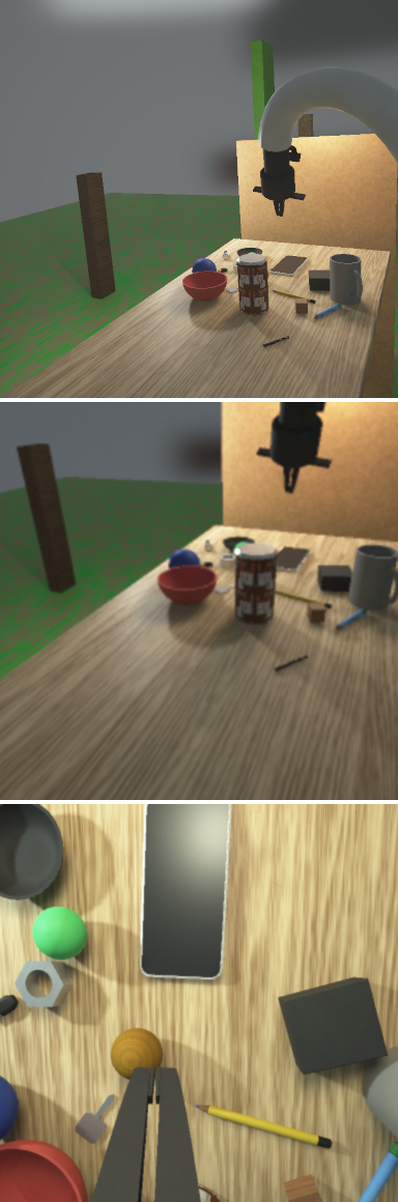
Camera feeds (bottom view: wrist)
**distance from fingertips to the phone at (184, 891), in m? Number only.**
0.194

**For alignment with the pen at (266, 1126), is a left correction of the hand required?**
No

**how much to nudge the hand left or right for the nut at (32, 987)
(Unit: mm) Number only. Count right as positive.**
-117

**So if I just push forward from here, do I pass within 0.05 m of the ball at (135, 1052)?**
No

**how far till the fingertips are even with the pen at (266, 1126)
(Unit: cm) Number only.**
9.8

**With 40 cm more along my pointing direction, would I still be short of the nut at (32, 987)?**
No

